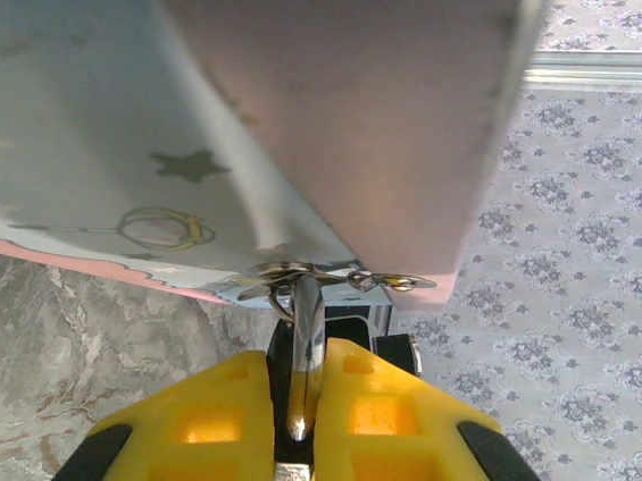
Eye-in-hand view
Input: how long is the thing, the metal hasp located at <305, 390>
A rough figure will do.
Output: 1in
Input: Estimate depth: the metal hasp located at <305, 390>. A rough figure will do.
Output: 3in
